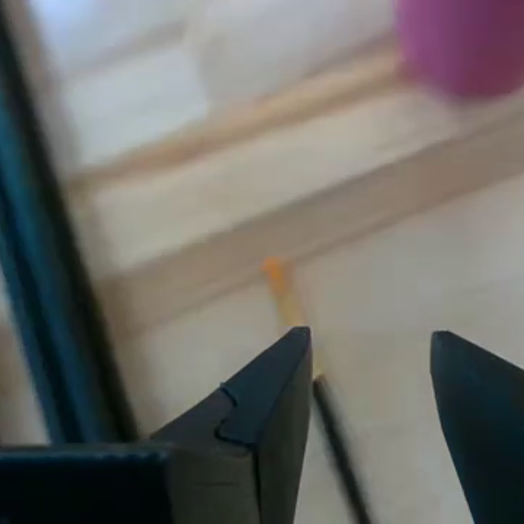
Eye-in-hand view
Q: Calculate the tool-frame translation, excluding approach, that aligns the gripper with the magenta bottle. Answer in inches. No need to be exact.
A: Right 2 inches, up 3 inches.
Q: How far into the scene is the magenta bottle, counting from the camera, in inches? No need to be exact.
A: 5 inches.
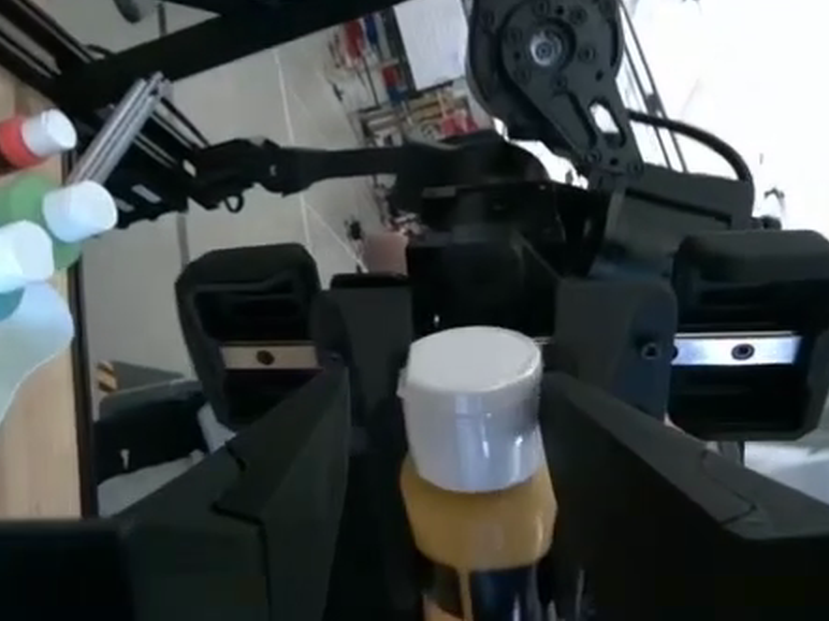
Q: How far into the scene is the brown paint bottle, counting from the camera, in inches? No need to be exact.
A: 4 inches.
